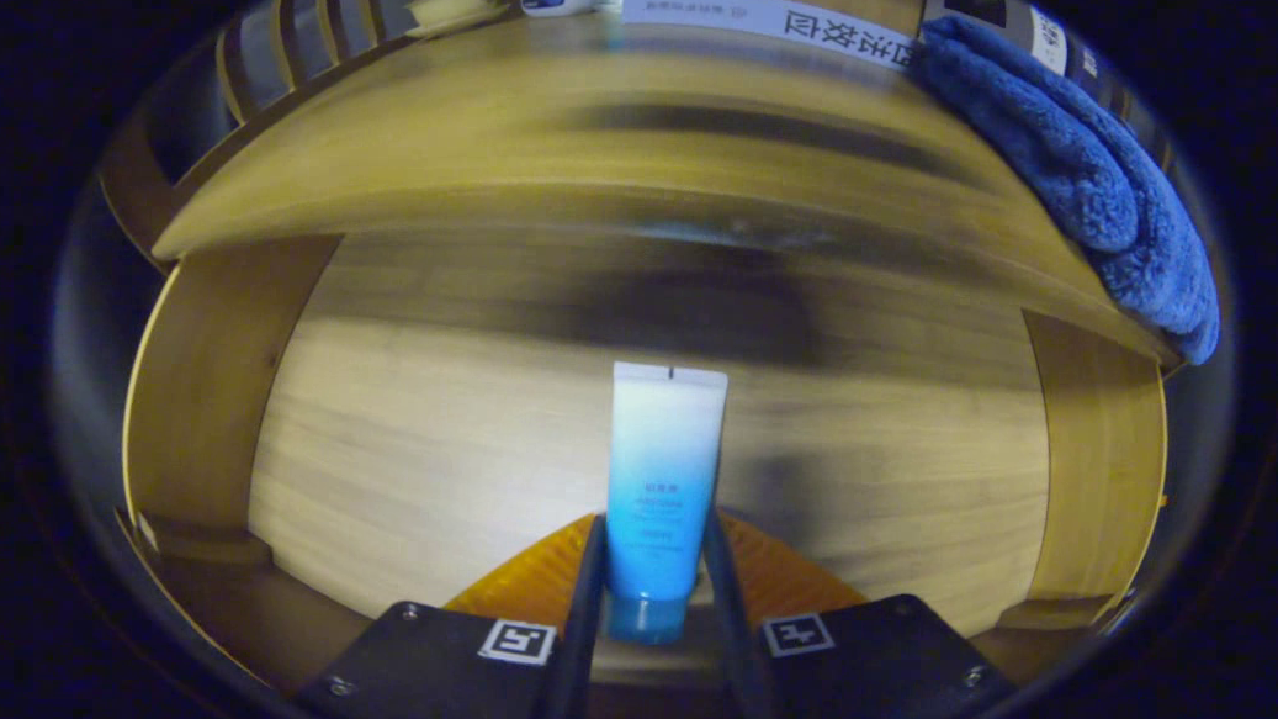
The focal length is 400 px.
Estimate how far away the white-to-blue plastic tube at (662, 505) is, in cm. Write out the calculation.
Physical span ≈ 3.3 cm
Edges: (607, 501), (708, 510)
Span in pixels = sqrt((708 - 607)^2 + (510 - 501)^2) = 101 px
Distance = focal length * physical span / span in pixels = 400 * 3.3 / 101 = 13.1 cm
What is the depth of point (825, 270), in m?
0.198
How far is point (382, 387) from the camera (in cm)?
17.6
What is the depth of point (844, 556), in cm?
14.5
